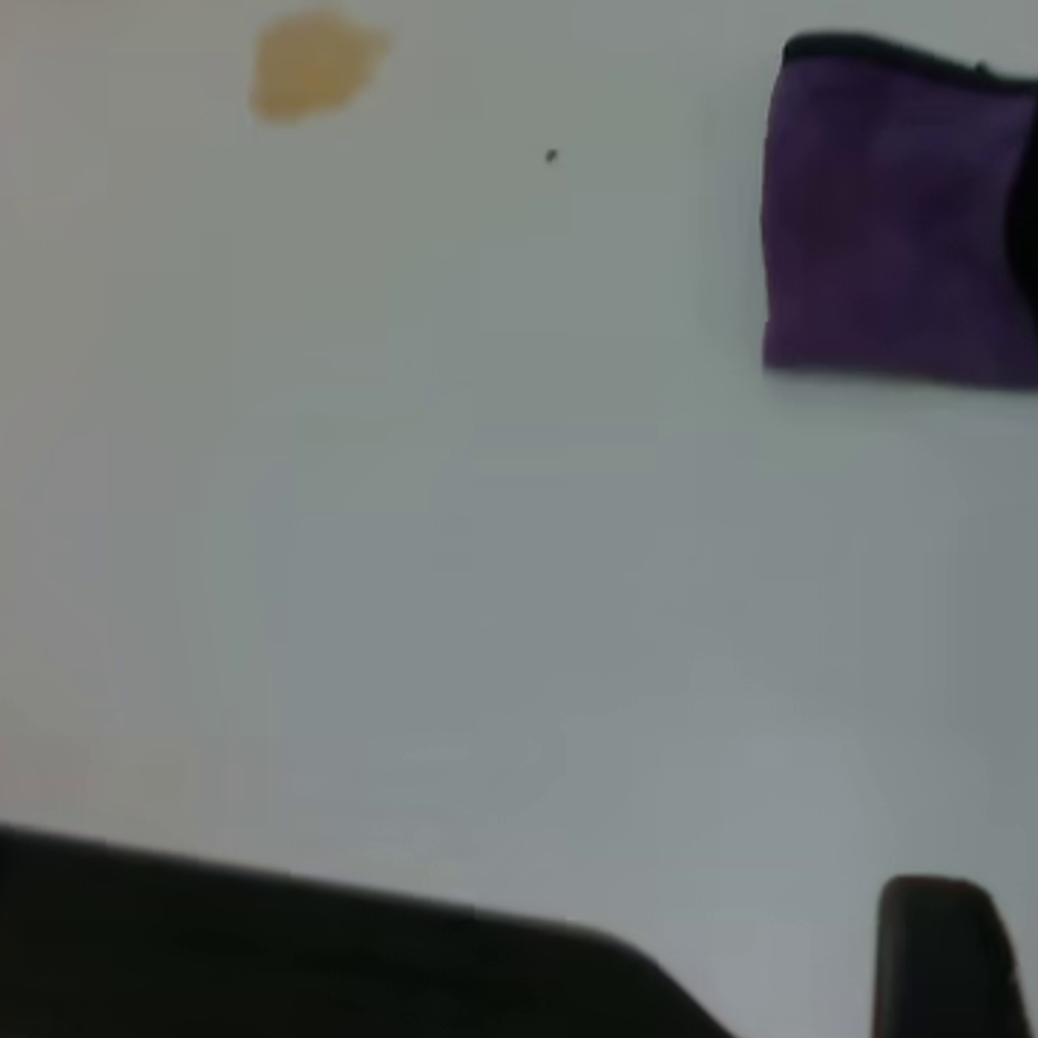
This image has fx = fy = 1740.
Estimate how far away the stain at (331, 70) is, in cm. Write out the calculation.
Real size ≈ 4.1 cm
Edges: (256, 60), (373, 76)
Apparent size = √((373 - 256)² + (76 - 60)²) = 118 px
Depth = focal length · real size / apparent size = 1740 · 4.1 / 118 = 60.5 cm
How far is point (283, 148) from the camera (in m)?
0.578
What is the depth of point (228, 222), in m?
0.569
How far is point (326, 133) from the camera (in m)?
0.579
